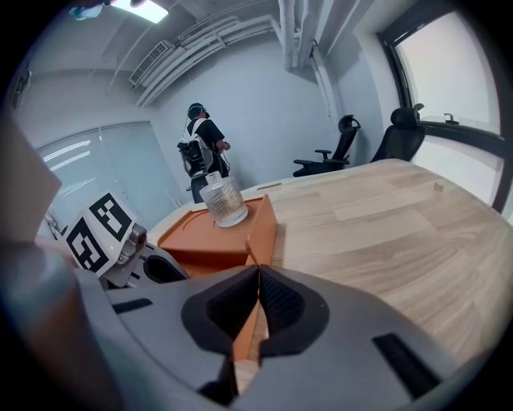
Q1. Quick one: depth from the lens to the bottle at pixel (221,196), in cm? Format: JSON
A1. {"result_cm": 19.1}

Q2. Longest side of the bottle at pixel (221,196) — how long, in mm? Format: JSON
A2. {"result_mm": 99}

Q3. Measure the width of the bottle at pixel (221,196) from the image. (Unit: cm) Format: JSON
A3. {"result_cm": 6.0}

